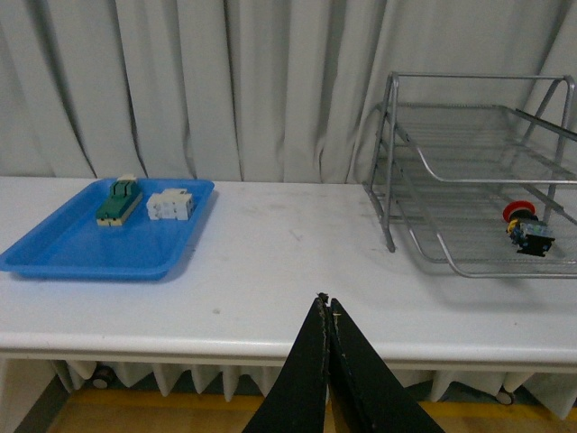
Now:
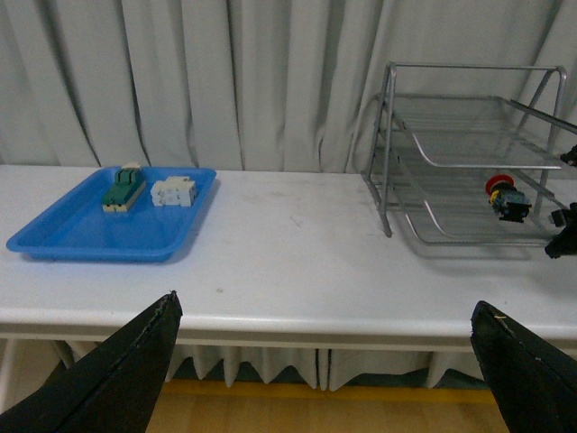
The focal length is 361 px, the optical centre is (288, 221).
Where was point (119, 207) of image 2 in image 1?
[114, 221]
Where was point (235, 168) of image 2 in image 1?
[234, 179]
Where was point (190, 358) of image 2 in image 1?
[189, 371]
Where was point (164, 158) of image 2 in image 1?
[161, 168]
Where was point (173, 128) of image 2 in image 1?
[170, 139]
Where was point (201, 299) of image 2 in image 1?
[197, 320]
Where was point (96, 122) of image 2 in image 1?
[92, 132]
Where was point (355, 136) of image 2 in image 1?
[356, 146]
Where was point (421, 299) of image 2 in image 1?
[427, 320]
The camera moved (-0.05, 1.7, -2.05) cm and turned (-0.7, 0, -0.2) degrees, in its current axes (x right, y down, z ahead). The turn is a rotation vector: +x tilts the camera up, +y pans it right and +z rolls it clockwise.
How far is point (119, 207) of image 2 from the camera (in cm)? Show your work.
Match in image 1: (114, 221)
Lens distortion: small
With the camera's turn undone = (114, 221) rotated by (0.7, 0, 0.2) degrees = (114, 216)
Disparity in y = 216 - 207 = 9 px, too small to triangulate
Depth ≈ 66.6 cm
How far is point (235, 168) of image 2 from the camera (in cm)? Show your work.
Match in image 1: (234, 179)
Lens distortion: small
With the camera's turn undone = (234, 179) rotated by (0.7, 0, 0.2) degrees = (234, 174)
Disparity in y = 174 - 168 = 6 px, too small to triangulate
Depth ≈ 84.1 cm
